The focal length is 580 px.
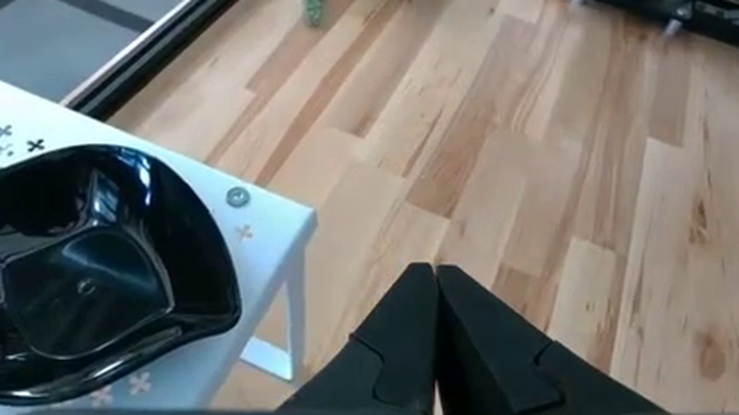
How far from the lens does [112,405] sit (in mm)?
179

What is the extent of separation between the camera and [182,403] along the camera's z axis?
0.592 ft

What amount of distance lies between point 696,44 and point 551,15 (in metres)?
0.165

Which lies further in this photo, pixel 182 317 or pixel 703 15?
pixel 703 15

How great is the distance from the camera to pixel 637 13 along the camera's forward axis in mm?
635

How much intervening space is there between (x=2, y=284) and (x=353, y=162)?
307 mm

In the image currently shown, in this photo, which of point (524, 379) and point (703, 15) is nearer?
point (524, 379)

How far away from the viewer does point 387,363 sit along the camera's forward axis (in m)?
0.068

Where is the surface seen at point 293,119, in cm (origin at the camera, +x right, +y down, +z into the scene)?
(-6.2, -7.3, 48.1)

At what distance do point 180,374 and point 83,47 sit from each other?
6.272 ft

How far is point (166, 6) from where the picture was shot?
6.531 feet

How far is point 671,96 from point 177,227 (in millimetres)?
523

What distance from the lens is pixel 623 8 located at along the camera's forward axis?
2.085 feet

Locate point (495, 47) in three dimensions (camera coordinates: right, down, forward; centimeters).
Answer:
(12.5, -15.9, 57.1)

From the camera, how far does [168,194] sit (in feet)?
0.654

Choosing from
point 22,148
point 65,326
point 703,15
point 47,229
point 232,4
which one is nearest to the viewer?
point 65,326

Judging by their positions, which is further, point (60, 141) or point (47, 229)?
point (60, 141)

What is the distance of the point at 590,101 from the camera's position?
538 millimetres

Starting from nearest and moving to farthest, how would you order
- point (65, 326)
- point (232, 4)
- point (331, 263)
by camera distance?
point (65, 326) → point (331, 263) → point (232, 4)

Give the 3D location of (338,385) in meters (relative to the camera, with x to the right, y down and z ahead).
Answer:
(-0.003, 0.019, 0.062)

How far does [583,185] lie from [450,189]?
0.114 m

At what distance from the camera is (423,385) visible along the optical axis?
0.207 feet

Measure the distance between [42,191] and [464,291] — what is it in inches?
6.46
